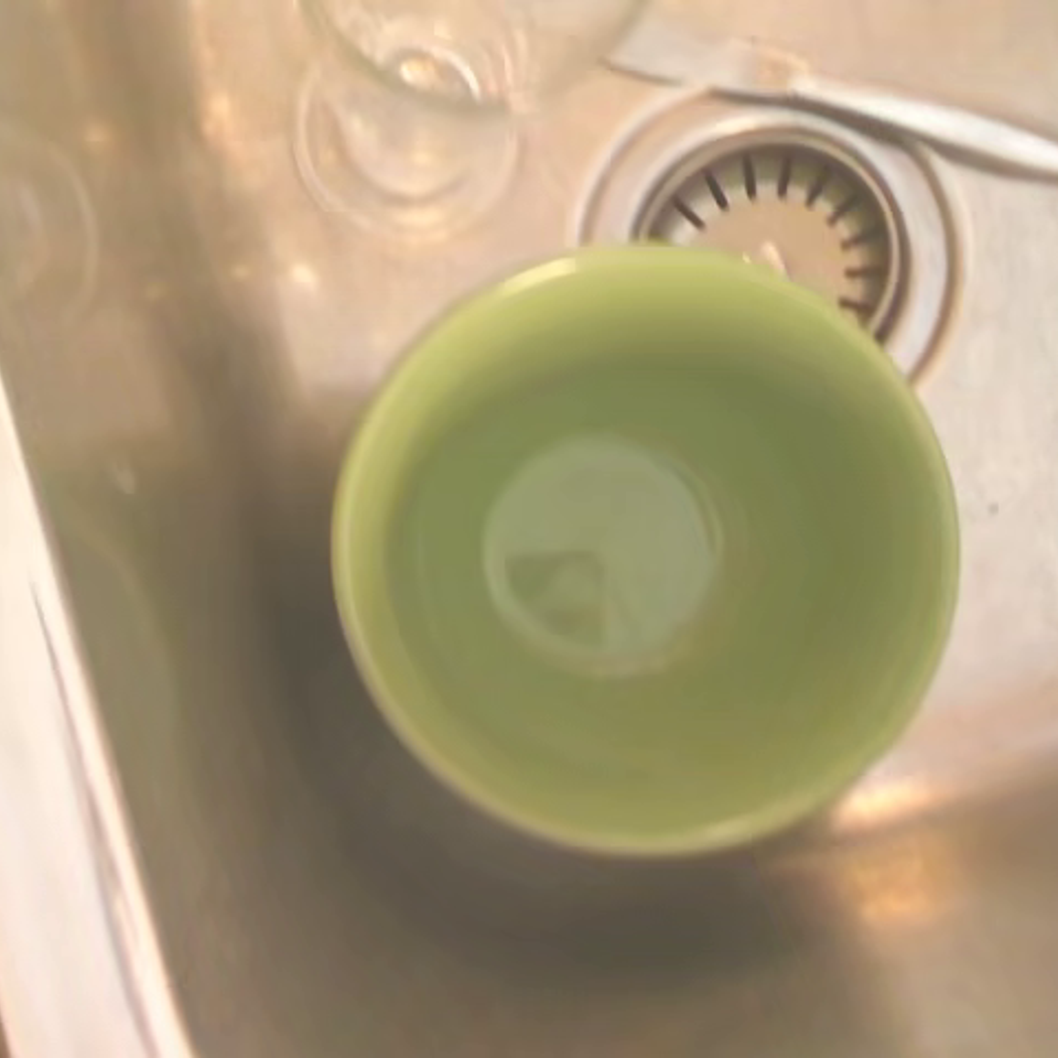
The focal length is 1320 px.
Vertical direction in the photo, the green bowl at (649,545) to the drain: up.
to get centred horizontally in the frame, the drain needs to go left.
